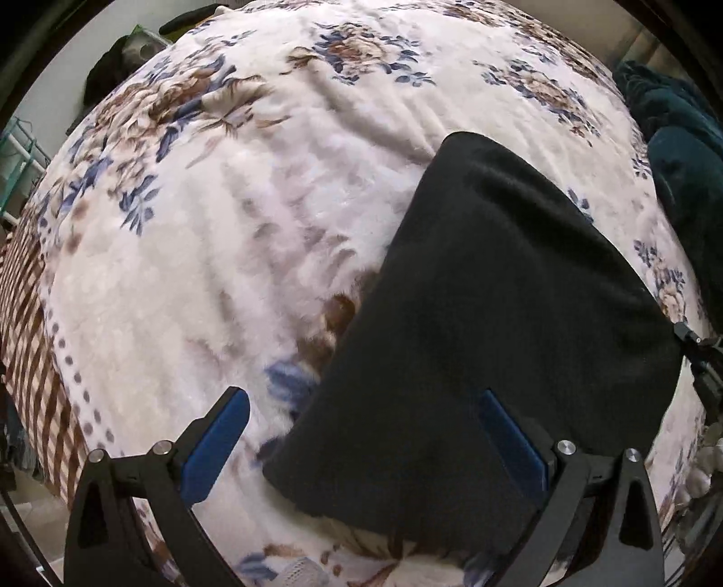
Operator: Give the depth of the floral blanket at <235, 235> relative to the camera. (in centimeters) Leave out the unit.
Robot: 16.5
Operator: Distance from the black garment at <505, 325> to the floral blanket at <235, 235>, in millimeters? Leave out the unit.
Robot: 175
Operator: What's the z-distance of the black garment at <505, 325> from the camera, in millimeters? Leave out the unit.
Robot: 141
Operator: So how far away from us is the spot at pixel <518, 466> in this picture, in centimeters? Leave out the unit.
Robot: 6.9
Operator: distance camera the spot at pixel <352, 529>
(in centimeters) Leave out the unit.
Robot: 12.5
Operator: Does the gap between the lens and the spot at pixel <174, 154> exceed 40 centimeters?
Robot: no
